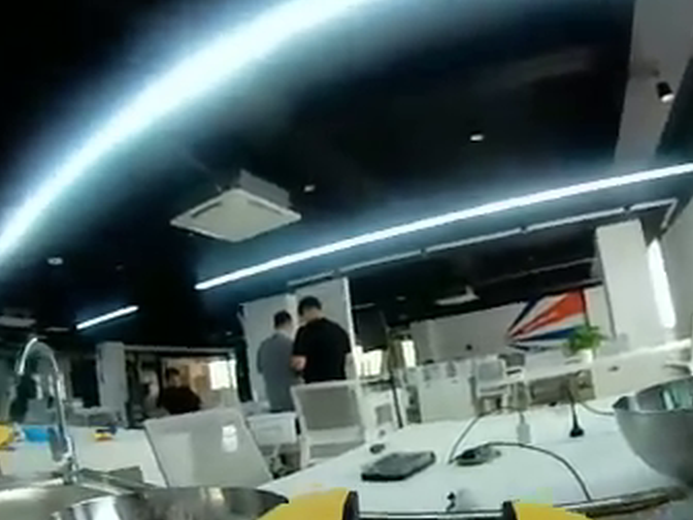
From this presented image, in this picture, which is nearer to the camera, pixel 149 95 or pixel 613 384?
pixel 149 95

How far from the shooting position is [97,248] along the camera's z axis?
4543 millimetres

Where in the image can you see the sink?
[9, 504]

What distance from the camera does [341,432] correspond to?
8.118ft

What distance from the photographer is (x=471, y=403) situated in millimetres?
5439

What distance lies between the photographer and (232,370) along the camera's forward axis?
18.692 feet

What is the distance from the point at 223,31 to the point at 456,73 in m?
1.622

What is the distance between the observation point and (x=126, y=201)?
380.7 cm

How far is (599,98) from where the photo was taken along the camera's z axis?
119.15 inches

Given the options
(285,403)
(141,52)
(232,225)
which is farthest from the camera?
(232,225)

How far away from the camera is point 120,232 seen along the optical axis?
4.281 m

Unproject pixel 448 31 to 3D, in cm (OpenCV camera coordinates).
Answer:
(58.2, -147.5, 247.9)

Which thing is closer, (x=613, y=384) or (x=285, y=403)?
(x=613, y=384)

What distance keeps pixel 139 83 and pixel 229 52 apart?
2.917 feet

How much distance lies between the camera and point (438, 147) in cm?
372.9

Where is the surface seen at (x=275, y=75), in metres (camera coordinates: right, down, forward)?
(-0.526, -1.235, 2.752)

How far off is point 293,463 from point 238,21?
3.008 meters

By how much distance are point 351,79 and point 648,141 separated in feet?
9.838
